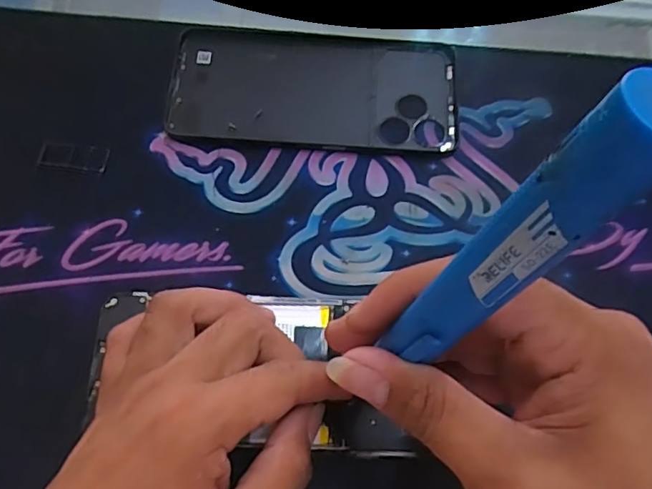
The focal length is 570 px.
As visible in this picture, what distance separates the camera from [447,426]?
0.178 metres

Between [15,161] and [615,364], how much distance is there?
30.2 cm

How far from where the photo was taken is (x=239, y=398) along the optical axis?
0.209m

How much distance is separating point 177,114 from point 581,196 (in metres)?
0.259

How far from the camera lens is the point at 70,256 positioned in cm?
29.2

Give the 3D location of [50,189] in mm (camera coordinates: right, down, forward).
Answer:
(-151, -30, 306)

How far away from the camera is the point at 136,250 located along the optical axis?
0.295 metres

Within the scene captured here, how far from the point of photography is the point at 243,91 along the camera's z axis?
13.07 inches

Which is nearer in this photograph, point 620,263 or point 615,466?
point 615,466

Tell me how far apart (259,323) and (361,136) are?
141 millimetres

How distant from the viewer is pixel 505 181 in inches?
12.55

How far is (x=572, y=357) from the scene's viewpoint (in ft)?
0.559

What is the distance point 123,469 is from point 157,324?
0.199 feet

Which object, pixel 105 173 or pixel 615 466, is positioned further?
pixel 105 173

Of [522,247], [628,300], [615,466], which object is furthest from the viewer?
[628,300]

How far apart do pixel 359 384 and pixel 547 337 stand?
0.202 ft

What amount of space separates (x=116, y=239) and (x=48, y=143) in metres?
0.072

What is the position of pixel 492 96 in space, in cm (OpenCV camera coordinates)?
(9.9, -8.8, 34.2)

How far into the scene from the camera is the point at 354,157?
0.321m

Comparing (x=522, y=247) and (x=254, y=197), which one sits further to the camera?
(x=254, y=197)

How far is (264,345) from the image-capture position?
240mm

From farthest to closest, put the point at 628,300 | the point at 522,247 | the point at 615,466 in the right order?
the point at 628,300
the point at 615,466
the point at 522,247

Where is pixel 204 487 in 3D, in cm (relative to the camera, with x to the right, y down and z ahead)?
(-4.1, 8.3, 19.3)
